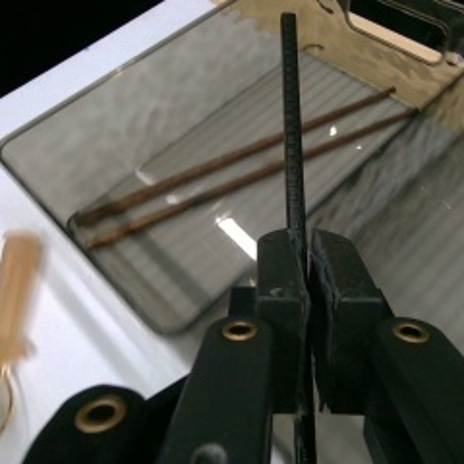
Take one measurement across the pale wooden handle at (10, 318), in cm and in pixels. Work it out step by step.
Real span ≈ 8.1 cm
Edges: (1, 365), (28, 234)
Apparent span = √((28 − 1)² + (365 − 234)²) = 134 px
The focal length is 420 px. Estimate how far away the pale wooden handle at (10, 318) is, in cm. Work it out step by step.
Distance = focal length × real span / apparent span = 420 × 8.1 / 134 = 25.4 cm
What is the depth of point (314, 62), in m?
0.35
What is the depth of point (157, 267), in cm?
26.1
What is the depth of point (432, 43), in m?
0.28
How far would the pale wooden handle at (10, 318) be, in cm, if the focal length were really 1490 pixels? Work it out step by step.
Distance = focal length × real span / apparent span = 1490 × 8.1 / 134 = 90.1 cm
